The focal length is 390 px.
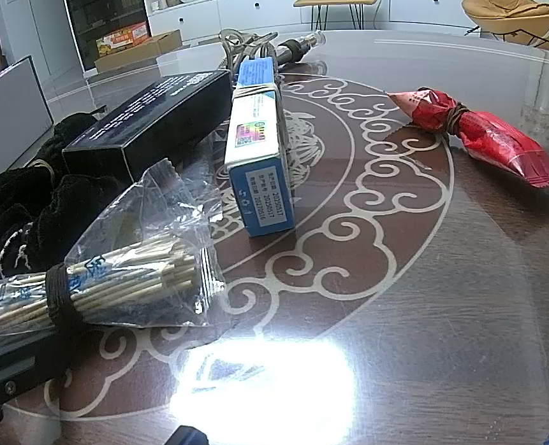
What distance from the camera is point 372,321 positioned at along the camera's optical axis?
4.64 inches

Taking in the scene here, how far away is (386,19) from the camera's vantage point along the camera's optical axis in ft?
7.571

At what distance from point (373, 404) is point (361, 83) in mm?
245

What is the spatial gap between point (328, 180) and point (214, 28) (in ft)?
9.772

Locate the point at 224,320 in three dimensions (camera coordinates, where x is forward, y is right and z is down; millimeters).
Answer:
(131, -18, 33)

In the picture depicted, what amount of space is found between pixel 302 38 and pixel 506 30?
1.557 metres

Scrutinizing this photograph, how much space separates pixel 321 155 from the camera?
0.659ft

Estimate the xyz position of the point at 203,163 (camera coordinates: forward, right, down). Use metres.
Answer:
(0.211, -0.039, -0.033)

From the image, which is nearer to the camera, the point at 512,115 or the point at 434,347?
the point at 434,347

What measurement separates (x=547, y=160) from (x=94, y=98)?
466 millimetres

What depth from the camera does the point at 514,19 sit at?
129.2 cm

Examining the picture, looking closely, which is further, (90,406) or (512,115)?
(512,115)

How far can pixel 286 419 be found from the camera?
0.099m

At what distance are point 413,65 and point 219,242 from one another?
24.5 centimetres

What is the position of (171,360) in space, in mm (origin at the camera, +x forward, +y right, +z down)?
(123, -36, 44)

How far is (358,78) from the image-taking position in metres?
0.290

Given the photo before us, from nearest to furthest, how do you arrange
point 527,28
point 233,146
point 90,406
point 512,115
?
1. point 90,406
2. point 233,146
3. point 512,115
4. point 527,28

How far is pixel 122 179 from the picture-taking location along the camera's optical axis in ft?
0.642

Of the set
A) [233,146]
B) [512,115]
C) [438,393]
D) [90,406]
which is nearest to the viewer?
[438,393]

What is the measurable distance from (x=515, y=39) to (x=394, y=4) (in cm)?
108.6

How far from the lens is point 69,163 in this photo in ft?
0.731

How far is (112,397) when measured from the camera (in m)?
0.116
